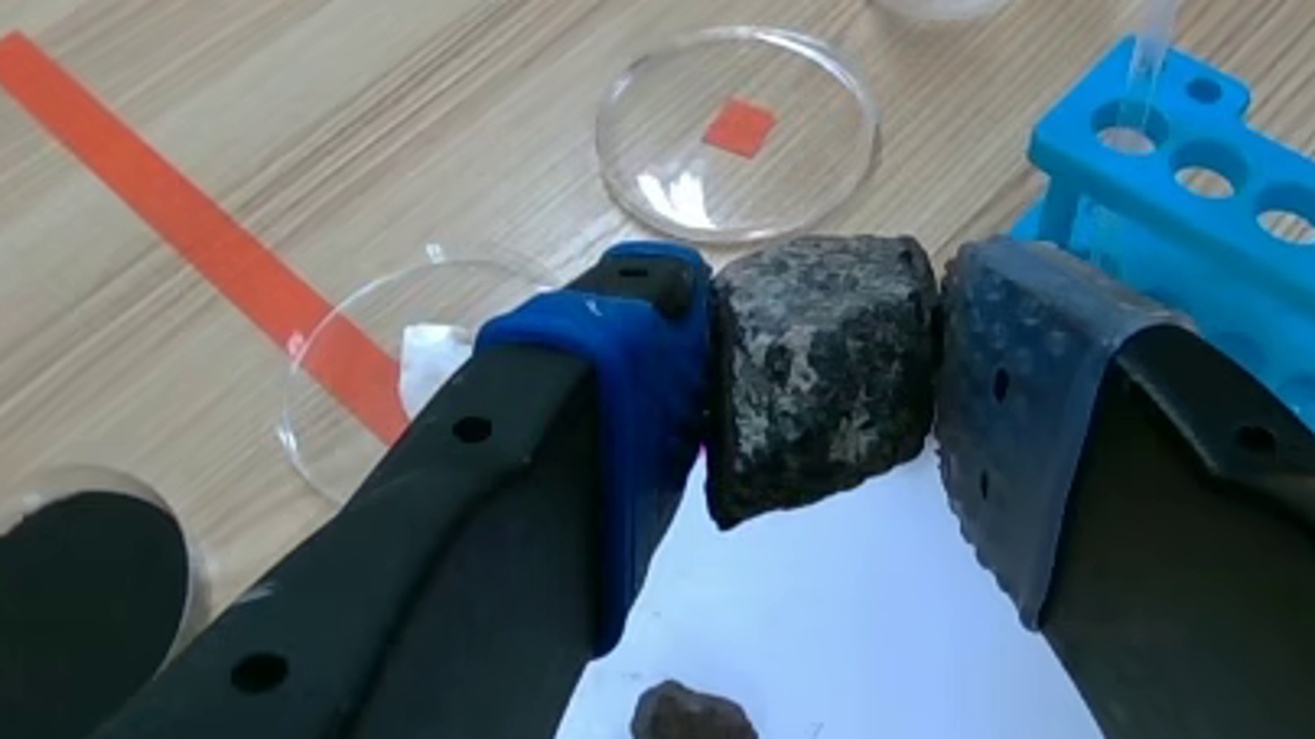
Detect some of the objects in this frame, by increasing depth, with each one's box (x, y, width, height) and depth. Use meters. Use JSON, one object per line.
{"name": "clear petri dish", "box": [277, 244, 280, 261], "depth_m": 0.391}
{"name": "clear petri dish", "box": [596, 26, 283, 218], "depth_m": 0.426}
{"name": "orange tape strip", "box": [703, 98, 75, 62], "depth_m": 0.426}

